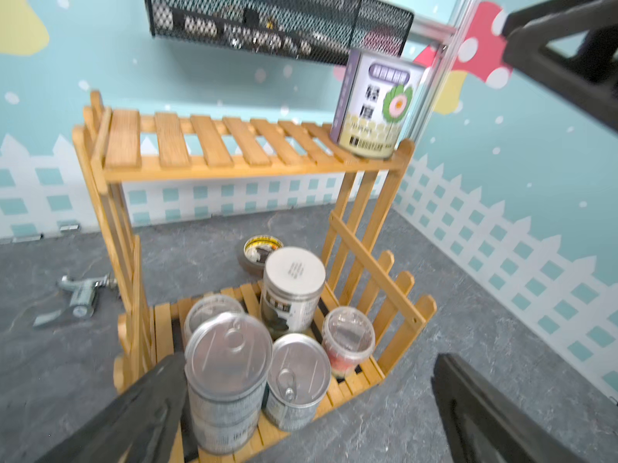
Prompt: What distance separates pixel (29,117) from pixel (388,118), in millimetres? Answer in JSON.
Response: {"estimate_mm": 518}

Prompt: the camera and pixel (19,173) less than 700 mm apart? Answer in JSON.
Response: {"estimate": true}

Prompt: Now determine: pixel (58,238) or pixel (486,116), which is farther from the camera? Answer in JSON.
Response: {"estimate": "pixel (486,116)"}

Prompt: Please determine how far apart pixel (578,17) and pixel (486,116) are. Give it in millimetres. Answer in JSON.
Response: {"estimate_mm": 594}

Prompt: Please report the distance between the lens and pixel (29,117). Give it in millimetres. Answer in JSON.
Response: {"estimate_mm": 381}

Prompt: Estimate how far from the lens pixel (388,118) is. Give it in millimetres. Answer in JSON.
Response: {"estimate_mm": 243}

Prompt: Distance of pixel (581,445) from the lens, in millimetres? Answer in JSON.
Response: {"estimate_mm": 382}

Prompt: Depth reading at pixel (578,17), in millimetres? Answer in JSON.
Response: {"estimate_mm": 127}

